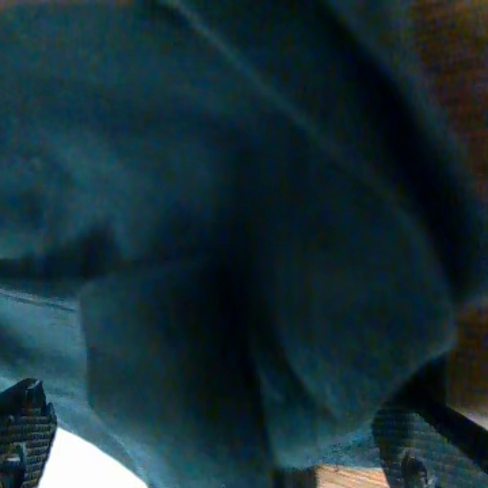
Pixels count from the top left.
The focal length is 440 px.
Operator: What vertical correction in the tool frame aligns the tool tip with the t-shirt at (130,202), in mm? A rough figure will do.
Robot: 37 millimeters up
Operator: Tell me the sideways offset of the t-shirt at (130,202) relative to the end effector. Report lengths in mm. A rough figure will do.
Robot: 19 millimeters to the left
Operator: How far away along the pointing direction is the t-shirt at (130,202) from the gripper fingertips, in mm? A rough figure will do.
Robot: 24 millimeters
